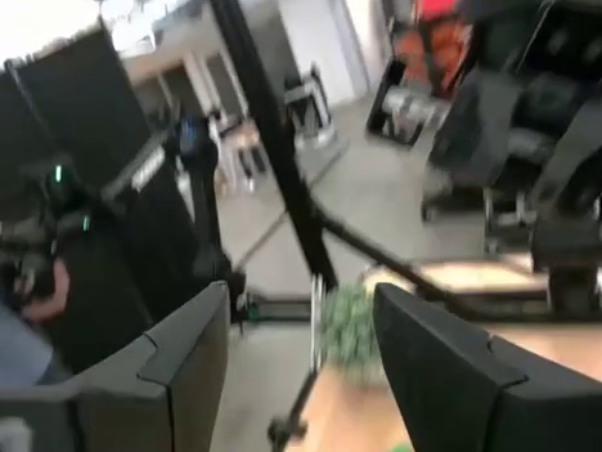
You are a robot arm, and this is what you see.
Query: Distance of pixel [369, 30] from the lens (cm)?
Result: 527.6
Query: I need to know: is pixel [444, 269] over 66 centimeters from the camera?
Result: yes
Query: is pixel [304, 347] more distant from the lens than pixel [206, 408]
Result: yes
Query: How far does pixel [488, 101] lie from the point of view of this shot (cm)?
Result: 24.7
Query: From the camera's point of view, is pixel [594, 432] or pixel [54, 86] farther away?
Result: pixel [54, 86]
Query: Distance, pixel [369, 30] to pixel [304, 347] (cm)?
Result: 441.5
